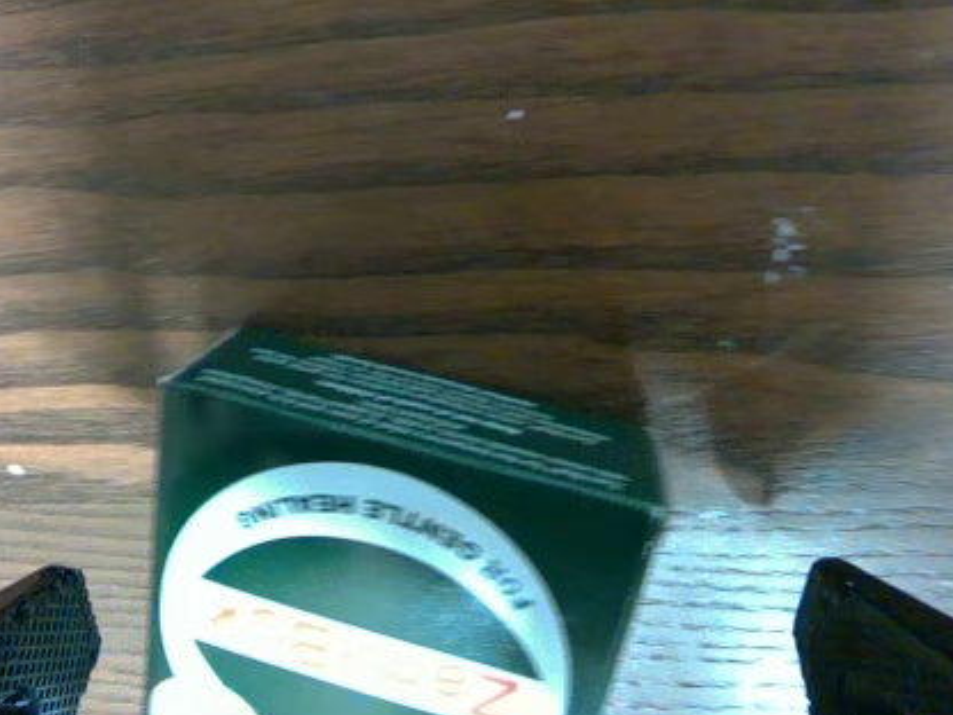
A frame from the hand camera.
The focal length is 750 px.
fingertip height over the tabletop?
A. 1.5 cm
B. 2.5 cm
B.
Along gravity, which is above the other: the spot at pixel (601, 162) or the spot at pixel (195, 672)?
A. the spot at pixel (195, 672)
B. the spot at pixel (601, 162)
A.
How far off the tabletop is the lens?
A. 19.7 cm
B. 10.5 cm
B.
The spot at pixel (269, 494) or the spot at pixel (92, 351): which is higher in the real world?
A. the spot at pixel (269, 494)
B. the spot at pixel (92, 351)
A.
